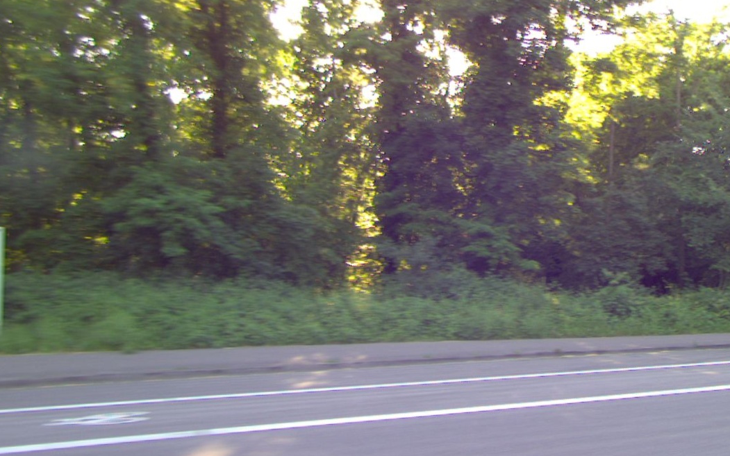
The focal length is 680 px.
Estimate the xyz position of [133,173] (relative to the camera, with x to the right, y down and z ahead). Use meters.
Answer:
(-5.96, -1.34, 19.28)

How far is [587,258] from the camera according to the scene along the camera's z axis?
22140 millimetres

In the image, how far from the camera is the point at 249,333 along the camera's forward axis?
1577 cm

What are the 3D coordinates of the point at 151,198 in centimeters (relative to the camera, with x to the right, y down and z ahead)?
(-511, -67, 1791)

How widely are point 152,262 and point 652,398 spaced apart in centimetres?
1539

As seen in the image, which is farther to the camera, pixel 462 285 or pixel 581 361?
pixel 462 285

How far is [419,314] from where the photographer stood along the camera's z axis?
17.5 m

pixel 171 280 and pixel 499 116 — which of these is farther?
pixel 499 116

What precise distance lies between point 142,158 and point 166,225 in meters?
2.10

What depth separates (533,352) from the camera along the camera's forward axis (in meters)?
14.1

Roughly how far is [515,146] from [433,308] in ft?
19.8

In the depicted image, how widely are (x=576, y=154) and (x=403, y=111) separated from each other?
580 centimetres

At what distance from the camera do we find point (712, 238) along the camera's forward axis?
81.7 feet

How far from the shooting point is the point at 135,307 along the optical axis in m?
16.0

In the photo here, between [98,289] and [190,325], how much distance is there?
308 centimetres

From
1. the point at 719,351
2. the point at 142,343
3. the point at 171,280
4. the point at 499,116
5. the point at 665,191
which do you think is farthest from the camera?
the point at 499,116

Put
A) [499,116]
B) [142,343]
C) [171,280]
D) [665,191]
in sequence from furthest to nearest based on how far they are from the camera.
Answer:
1. [499,116]
2. [665,191]
3. [171,280]
4. [142,343]

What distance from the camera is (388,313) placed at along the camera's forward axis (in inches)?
685

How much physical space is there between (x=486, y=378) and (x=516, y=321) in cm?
823

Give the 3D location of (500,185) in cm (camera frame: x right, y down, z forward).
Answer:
(427, -128, 2120)

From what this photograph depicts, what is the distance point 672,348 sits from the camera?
14328mm

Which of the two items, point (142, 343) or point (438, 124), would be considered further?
point (438, 124)

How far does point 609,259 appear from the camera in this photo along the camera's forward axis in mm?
21792
